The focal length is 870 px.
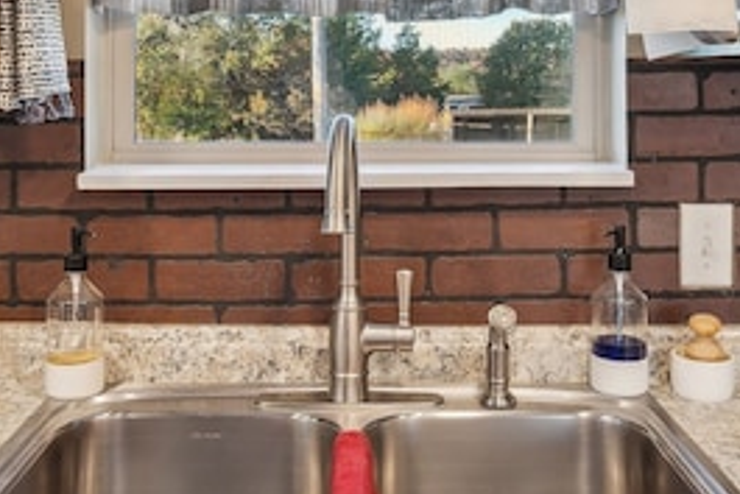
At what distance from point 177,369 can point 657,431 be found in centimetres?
74

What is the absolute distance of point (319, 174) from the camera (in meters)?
1.47

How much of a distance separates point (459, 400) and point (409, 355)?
4.5 inches

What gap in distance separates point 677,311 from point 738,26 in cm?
52

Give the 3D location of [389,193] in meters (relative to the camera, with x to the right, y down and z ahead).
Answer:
(0.03, -0.09, 1.48)

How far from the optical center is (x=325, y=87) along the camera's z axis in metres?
1.60

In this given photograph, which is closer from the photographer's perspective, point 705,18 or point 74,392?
point 705,18

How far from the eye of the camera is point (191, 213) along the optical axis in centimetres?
148

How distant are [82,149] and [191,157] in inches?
8.1

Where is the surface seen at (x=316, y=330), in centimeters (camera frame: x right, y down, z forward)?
(-9, 13, 147)

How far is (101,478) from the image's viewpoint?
135 cm

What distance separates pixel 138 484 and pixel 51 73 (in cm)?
63

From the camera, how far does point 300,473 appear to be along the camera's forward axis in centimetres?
137

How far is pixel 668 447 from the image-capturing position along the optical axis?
1.25 metres

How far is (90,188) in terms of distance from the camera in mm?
1449

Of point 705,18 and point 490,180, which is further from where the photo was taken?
point 490,180

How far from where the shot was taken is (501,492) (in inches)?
54.0

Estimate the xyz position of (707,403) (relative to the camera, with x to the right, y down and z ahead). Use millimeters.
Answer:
(514, 230, 1386)

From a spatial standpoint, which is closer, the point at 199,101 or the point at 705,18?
the point at 705,18

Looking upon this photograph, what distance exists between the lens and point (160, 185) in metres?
1.44

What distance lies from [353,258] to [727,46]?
624mm
